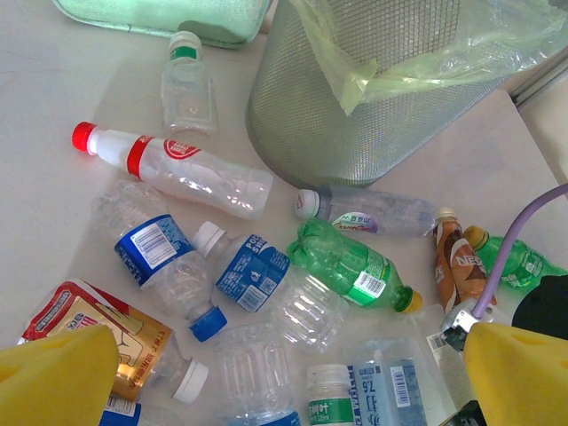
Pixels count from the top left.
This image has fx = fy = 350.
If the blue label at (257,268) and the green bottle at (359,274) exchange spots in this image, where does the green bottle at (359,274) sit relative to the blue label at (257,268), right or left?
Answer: left
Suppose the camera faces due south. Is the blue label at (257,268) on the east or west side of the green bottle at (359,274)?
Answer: east
